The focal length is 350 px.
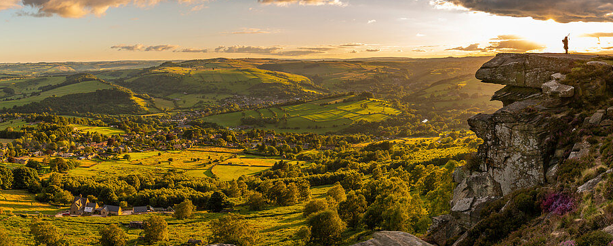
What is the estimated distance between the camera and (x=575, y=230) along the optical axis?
637 inches

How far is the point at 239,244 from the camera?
65.2 m

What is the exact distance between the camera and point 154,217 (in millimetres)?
80577

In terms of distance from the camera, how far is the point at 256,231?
2777 inches

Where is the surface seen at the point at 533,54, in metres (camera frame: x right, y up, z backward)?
(23.34, 7.07, -34.10)

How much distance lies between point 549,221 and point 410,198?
4884 cm

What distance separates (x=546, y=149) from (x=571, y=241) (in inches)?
532

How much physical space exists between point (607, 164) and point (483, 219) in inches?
322

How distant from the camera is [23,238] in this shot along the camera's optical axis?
81.7 metres

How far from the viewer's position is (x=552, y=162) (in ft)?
85.3

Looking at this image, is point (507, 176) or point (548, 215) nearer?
point (548, 215)

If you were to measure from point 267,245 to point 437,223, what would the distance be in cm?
4014

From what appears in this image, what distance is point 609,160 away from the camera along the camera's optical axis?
2025cm

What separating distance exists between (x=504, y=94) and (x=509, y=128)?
740 centimetres

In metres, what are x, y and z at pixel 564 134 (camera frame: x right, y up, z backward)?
(20.59, -0.95, -26.35)

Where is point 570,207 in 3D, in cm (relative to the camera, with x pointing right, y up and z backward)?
(1506, -481, -1884)

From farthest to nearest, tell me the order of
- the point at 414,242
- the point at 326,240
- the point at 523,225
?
the point at 326,240 > the point at 523,225 > the point at 414,242

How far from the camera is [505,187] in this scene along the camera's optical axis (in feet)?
96.1

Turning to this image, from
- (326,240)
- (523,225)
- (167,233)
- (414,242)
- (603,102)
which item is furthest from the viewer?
(167,233)

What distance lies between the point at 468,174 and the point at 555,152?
31.6 ft

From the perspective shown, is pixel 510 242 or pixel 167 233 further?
pixel 167 233

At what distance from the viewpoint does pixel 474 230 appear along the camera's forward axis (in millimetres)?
23219
